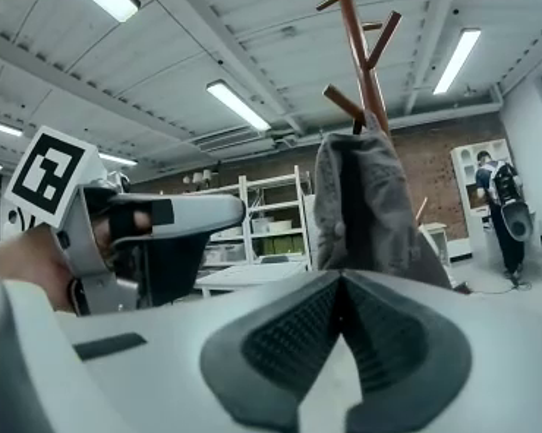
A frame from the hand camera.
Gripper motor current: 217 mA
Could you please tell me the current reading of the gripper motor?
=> 217 mA
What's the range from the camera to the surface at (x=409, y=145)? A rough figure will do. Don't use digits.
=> two hundred ninety-one centimetres
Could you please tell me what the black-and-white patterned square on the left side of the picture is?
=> A square fiducial marker
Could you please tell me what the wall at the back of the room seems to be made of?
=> Brick
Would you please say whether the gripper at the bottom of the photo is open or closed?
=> The gripper appears to be closed, with its jaw tips touching.
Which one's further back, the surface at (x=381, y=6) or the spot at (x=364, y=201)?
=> the surface at (x=381, y=6)
